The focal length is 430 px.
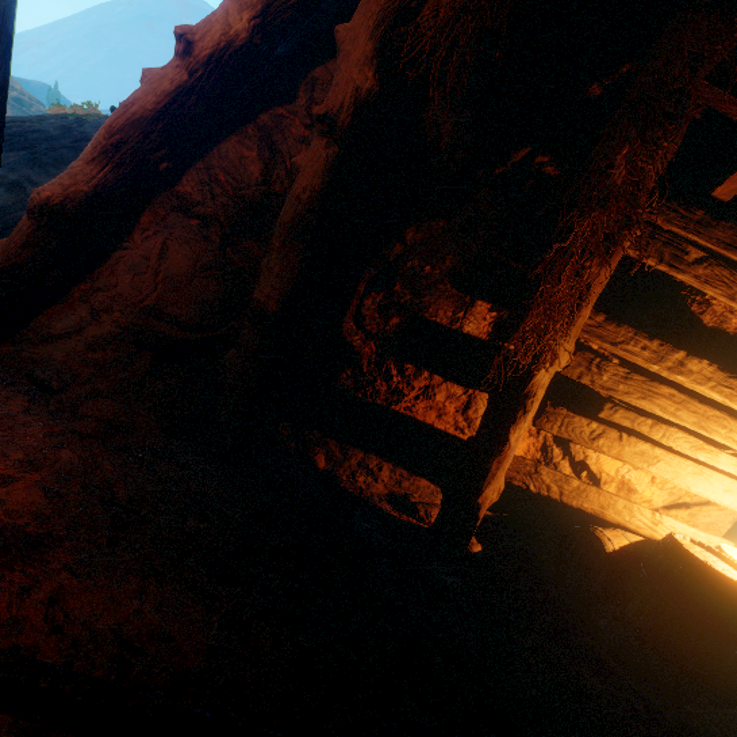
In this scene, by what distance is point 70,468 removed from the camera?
8.77ft

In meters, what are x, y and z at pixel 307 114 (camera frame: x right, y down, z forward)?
(-0.43, -1.86, 3.29)

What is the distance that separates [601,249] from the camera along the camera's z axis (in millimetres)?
2701

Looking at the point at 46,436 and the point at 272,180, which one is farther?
the point at 272,180

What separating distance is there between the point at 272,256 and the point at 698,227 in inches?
125

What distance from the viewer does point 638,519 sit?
364cm

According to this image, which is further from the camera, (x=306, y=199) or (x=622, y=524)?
(x=622, y=524)

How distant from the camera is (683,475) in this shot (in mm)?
3558

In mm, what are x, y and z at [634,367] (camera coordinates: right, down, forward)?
(2338, -8, 3647)

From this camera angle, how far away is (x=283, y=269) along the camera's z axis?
3099 mm

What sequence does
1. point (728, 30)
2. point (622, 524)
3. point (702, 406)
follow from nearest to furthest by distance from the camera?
point (728, 30)
point (702, 406)
point (622, 524)

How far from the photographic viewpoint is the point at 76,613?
1.87 m

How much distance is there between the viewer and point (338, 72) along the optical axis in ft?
9.54

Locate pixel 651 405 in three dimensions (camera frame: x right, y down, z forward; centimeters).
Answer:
(236, 31, 344)

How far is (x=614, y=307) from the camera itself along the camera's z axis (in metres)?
3.62

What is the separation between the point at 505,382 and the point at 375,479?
161 centimetres

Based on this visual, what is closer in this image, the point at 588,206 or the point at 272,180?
the point at 588,206

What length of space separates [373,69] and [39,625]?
133 inches

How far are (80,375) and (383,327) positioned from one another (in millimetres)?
2324

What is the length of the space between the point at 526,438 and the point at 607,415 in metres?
0.88

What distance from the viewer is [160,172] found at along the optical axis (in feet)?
10.8

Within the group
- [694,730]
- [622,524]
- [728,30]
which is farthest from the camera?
[622,524]

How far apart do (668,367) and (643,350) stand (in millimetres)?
265
